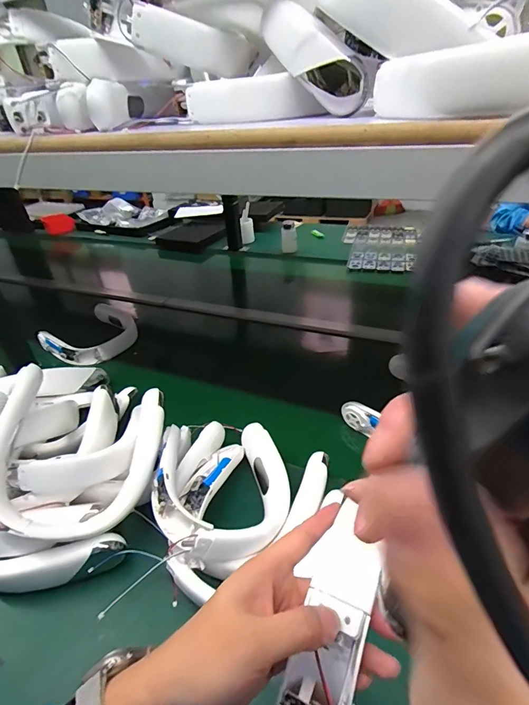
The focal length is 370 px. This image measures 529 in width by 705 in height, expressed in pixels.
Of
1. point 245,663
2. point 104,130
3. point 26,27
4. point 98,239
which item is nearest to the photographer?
point 245,663

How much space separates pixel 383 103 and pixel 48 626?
673mm

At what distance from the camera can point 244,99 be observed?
456 millimetres

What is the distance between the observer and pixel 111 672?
9.42 inches

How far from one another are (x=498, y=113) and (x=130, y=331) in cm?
81.9

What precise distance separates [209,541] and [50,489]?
0.761 feet

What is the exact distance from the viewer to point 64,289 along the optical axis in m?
1.47

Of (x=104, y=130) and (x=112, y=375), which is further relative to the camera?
(x=112, y=375)

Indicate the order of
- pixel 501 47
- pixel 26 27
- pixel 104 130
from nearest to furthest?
pixel 501 47, pixel 104 130, pixel 26 27

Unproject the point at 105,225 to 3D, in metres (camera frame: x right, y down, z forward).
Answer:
(-0.779, -0.626, 1.818)

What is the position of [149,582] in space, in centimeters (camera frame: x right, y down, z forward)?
(-14.2, 28.3, 45.5)

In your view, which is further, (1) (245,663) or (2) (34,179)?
(2) (34,179)

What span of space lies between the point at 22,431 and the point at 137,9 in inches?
20.05

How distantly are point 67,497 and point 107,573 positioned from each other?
0.11 m

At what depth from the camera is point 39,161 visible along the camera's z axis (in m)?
0.43

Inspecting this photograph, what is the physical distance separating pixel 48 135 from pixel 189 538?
19.72 inches

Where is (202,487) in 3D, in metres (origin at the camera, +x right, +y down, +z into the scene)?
(-0.078, 0.172, 0.472)

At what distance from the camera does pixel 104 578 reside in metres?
0.46

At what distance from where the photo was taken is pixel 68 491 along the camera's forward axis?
483 mm

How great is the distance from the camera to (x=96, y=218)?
5.948 feet

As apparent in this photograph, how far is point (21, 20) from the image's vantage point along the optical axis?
18.94 inches

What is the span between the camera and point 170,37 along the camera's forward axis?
0.44 m

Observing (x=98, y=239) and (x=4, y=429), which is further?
(x=98, y=239)
